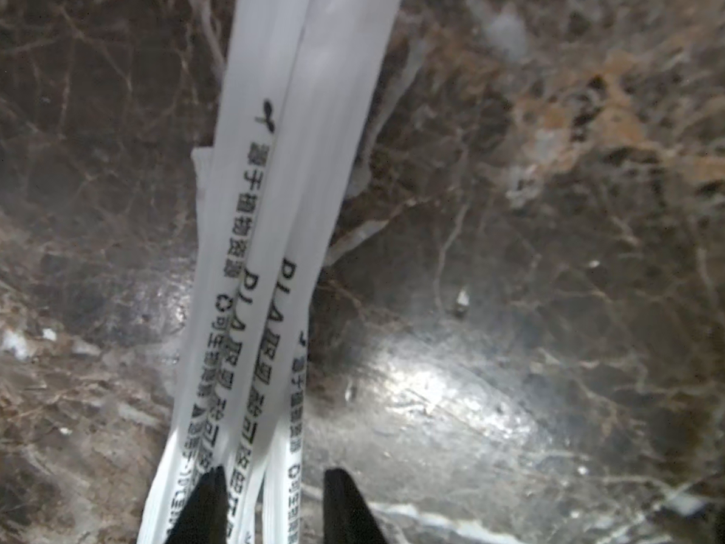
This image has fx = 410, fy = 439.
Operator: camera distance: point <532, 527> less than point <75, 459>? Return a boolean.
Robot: false
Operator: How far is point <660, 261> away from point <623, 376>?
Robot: ~2.7 cm
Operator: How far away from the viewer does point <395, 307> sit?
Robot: ~10.1 cm
